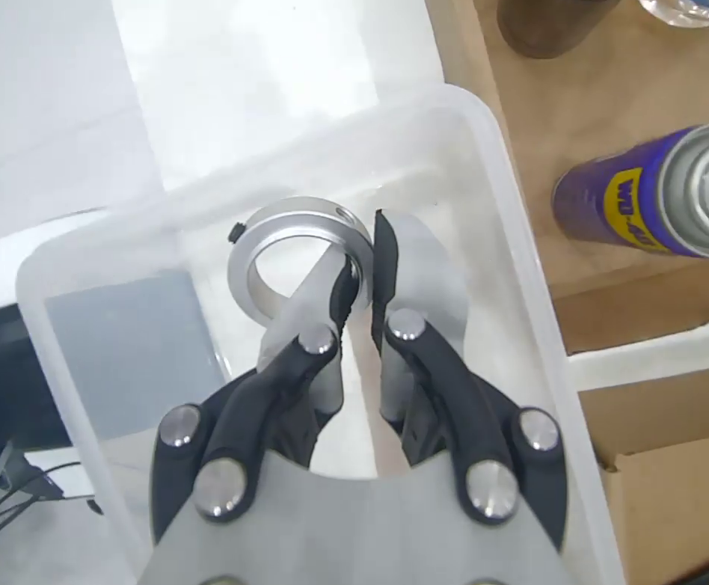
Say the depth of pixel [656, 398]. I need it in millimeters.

I'd estimate 183 mm.

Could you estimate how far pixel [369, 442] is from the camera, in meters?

That's 0.24 m.

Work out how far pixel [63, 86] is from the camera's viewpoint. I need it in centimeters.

That's 97 cm.

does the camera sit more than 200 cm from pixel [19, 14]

No.

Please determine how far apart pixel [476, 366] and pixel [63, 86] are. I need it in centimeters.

It comes to 138 cm.

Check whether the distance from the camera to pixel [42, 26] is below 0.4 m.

No.

